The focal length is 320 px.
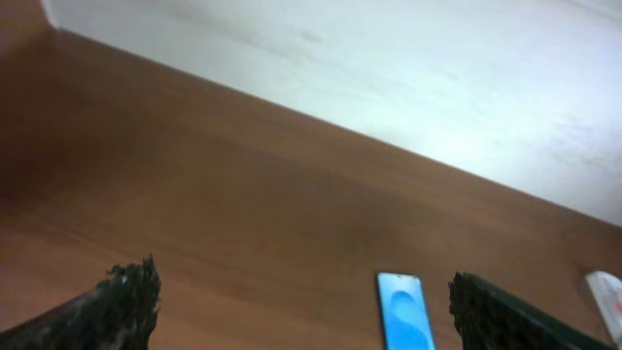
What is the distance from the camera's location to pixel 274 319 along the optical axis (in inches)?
16.41

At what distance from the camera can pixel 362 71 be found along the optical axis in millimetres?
609

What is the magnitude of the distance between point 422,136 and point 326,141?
0.704 ft

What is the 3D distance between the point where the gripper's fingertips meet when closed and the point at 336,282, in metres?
0.403

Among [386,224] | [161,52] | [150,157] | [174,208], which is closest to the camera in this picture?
[174,208]

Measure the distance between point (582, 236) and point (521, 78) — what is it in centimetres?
41.9

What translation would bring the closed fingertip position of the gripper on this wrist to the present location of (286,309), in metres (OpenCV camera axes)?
(-0.034, 0.149, 0.334)

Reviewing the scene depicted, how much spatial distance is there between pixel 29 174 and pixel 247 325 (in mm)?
379

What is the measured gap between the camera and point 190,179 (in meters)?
0.518

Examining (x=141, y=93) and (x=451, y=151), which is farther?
(x=451, y=151)

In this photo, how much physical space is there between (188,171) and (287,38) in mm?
303

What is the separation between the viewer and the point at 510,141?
660 mm

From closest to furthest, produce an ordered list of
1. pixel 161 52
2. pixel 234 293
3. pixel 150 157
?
pixel 234 293
pixel 150 157
pixel 161 52

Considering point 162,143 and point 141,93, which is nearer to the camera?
point 162,143

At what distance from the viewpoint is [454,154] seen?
0.711m

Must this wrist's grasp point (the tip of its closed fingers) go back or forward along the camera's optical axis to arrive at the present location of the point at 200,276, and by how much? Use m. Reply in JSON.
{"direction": "forward", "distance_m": 0.331}

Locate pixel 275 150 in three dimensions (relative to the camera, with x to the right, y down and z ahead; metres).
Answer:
(-0.070, -0.049, 0.613)

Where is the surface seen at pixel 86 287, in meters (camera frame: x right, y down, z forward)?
(-0.274, 0.136, 0.380)

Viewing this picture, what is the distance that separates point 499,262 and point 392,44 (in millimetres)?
451

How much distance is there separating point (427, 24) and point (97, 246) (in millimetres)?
601

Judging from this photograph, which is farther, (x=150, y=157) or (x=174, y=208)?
(x=150, y=157)

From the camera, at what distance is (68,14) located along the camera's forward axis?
635 millimetres

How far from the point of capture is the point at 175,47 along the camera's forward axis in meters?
0.645

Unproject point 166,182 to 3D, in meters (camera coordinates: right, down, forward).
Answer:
(-0.232, 0.011, 0.503)

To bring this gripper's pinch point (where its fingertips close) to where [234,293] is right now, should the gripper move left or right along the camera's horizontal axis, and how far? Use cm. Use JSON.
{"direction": "left", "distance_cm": 10.3}

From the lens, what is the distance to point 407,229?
579 mm

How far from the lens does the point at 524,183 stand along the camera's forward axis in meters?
0.734
